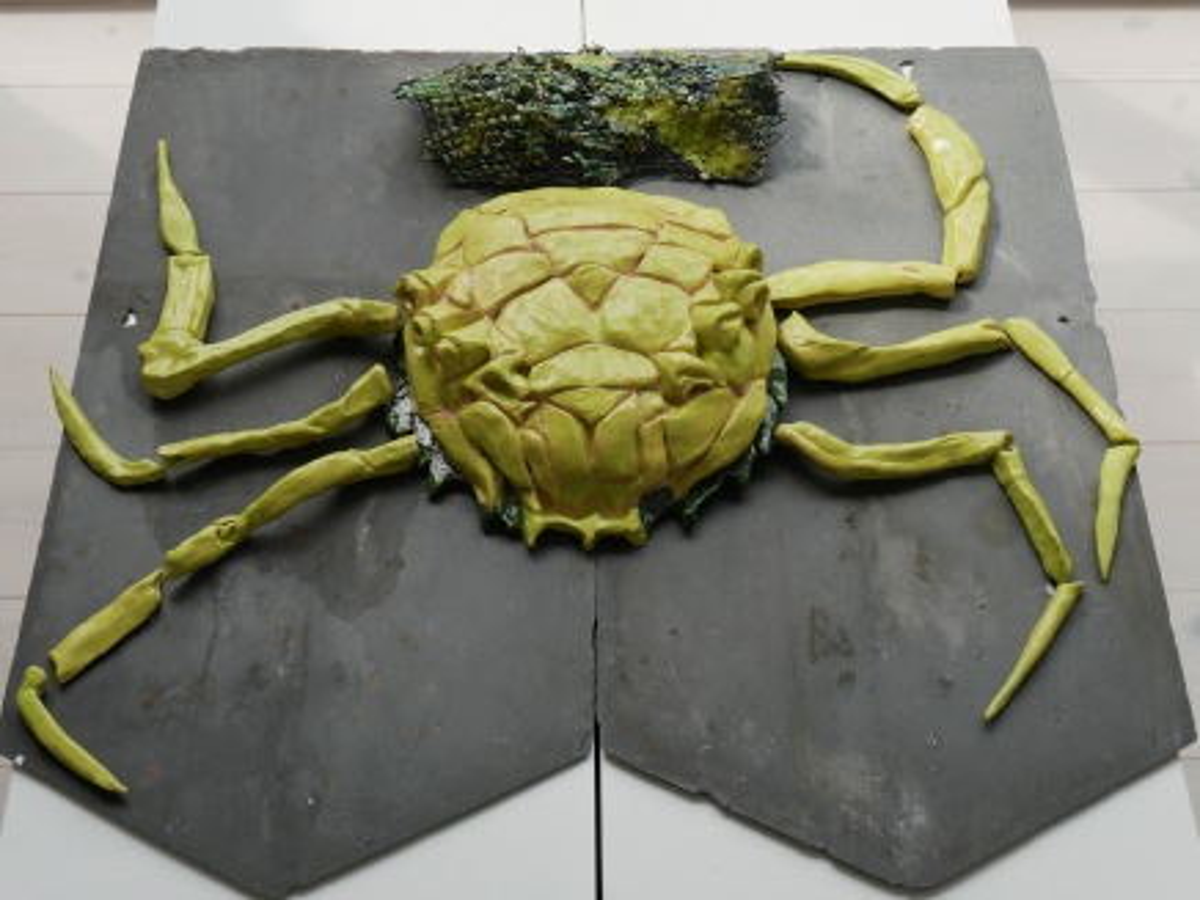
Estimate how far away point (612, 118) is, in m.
1.077
